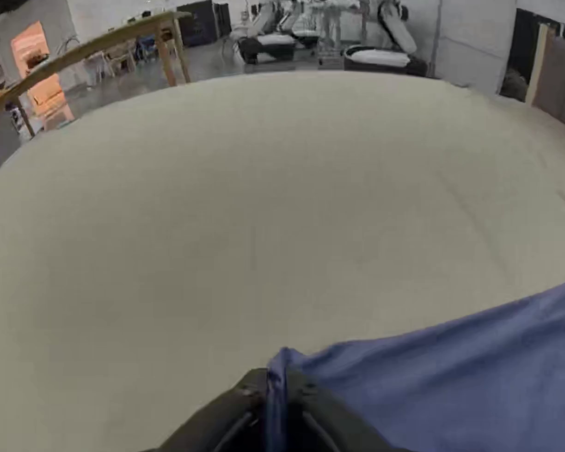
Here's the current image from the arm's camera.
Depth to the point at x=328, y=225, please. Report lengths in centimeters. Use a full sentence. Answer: Seen from the camera, the point at x=328, y=225 lies at a depth of 21.5 cm.
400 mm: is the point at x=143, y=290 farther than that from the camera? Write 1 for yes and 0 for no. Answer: 0
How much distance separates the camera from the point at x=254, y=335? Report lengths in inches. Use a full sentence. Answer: The distance from the camera to the point at x=254, y=335 is 5.9 in.
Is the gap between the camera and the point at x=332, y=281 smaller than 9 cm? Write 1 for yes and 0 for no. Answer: 0
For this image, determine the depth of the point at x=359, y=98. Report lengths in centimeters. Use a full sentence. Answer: The z-distance from the camera to the point at x=359, y=98 is 46.8 cm.
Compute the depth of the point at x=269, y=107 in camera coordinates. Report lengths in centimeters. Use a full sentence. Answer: The point at x=269, y=107 is at a depth of 43.5 cm.
